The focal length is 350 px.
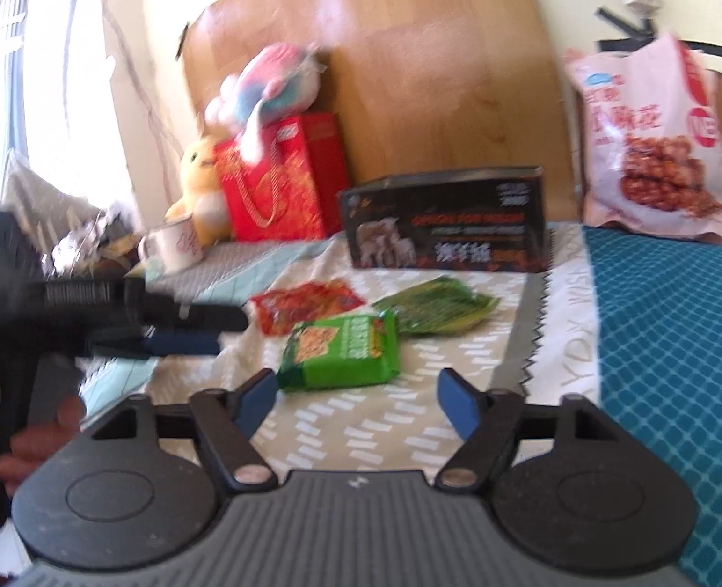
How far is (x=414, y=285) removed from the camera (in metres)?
0.305

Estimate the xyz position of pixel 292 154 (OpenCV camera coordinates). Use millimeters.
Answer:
(-102, -209, 488)

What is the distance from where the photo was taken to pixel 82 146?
2.500 feet

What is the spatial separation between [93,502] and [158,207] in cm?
94.7

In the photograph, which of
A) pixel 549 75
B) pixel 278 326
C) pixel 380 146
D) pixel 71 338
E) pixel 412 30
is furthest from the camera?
pixel 380 146

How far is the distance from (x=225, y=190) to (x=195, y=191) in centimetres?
7.0

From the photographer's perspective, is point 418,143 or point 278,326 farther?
point 418,143

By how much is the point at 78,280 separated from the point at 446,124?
0.487 meters

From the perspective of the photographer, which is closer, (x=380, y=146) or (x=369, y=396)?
(x=369, y=396)

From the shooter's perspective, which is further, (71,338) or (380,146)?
(380,146)

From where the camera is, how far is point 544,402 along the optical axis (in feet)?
0.483

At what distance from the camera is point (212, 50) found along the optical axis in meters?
0.572

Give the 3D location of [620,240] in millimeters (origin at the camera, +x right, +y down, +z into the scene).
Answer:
(261, -53, 276)

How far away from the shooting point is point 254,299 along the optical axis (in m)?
0.319

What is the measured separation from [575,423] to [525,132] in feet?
1.508

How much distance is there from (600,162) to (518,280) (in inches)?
8.10

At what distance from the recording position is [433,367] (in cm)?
20.0

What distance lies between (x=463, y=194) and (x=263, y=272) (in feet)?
0.848

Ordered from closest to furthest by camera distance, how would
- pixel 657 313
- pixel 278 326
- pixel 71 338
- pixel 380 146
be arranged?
1. pixel 71 338
2. pixel 657 313
3. pixel 278 326
4. pixel 380 146

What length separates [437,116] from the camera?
45.7 centimetres

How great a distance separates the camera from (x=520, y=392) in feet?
0.523

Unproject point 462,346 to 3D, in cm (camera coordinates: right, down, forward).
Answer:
(6.3, 3.3, 21.1)

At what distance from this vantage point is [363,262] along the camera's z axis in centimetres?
36.6
